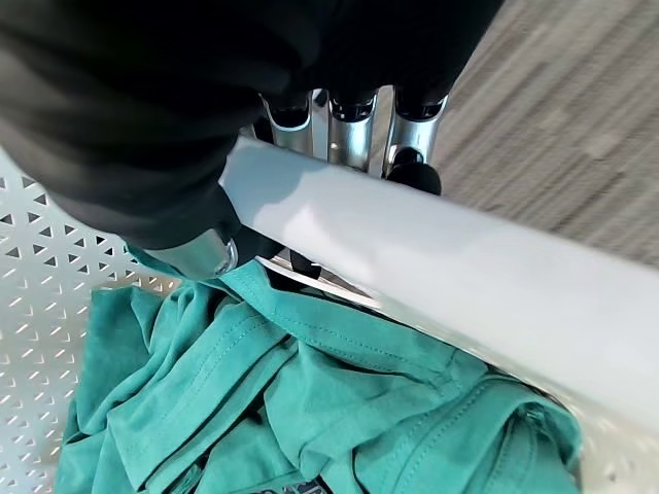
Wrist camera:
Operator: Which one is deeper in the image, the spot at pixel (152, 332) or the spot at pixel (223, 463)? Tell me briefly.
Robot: It would be the spot at pixel (152, 332).
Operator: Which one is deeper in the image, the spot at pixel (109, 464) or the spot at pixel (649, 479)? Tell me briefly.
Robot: It would be the spot at pixel (109, 464).
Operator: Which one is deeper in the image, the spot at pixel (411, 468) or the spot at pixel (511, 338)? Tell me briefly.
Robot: It would be the spot at pixel (411, 468).
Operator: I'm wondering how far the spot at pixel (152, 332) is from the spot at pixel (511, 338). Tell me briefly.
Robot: Around 21.3 centimeters.
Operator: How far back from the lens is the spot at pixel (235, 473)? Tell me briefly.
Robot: Depth: 14.8 centimeters.
